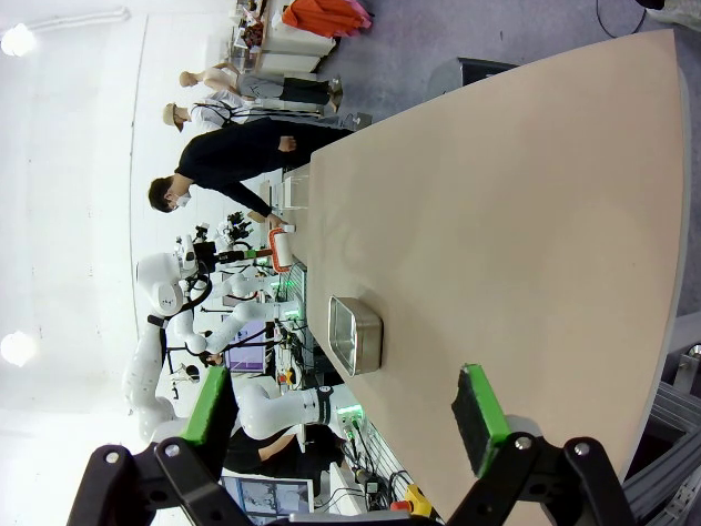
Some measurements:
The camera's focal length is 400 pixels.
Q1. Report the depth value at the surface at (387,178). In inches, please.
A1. 27.5 in or so.

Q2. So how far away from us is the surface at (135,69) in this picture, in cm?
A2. It's about 412.0 cm away.

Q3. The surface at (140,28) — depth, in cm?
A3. About 403.0 cm from the camera.

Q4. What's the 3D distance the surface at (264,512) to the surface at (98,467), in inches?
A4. That's roughly 62.2 in.

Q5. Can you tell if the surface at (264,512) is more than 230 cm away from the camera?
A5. No

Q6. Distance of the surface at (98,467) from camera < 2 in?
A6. No

